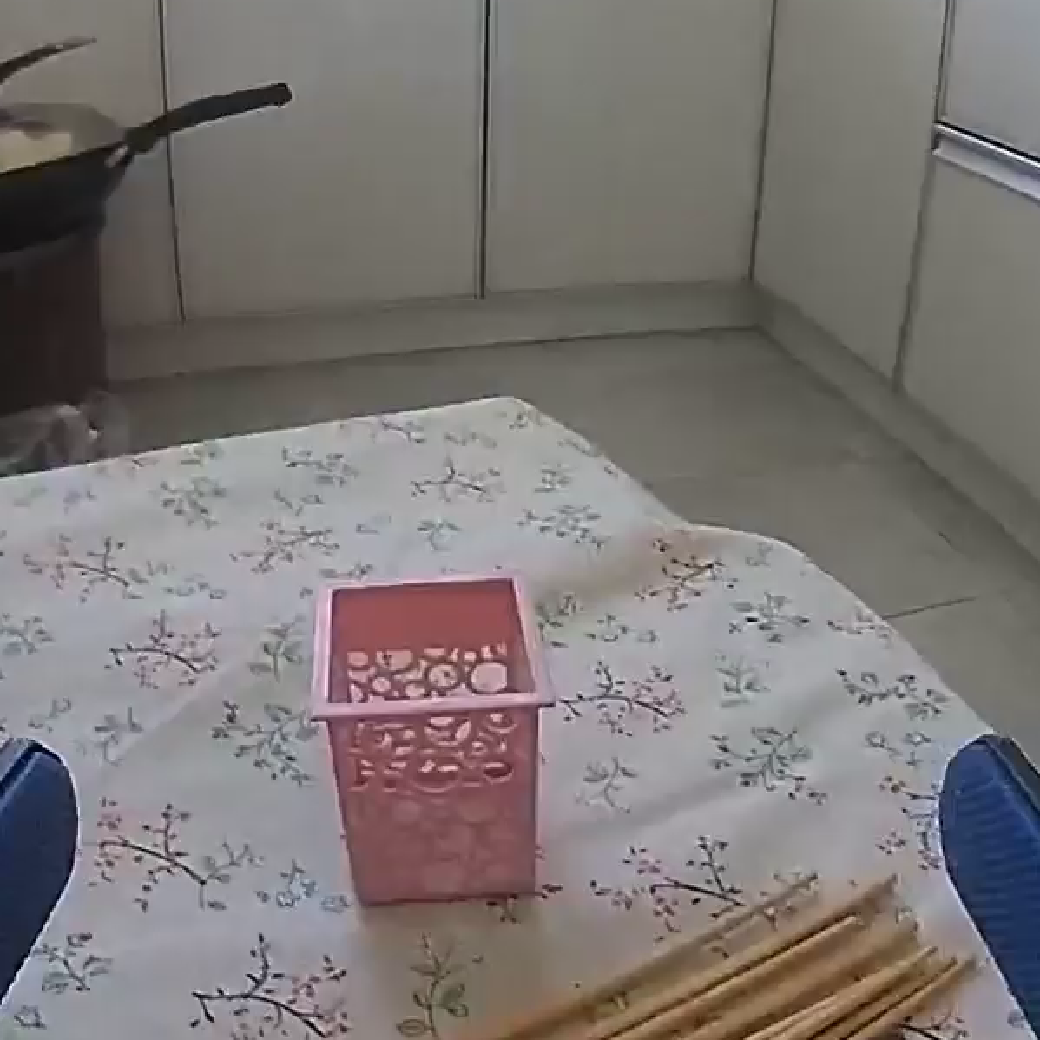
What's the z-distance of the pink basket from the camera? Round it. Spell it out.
Thirty-six centimetres
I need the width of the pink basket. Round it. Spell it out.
Seven centimetres
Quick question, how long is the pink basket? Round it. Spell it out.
Twelve centimetres
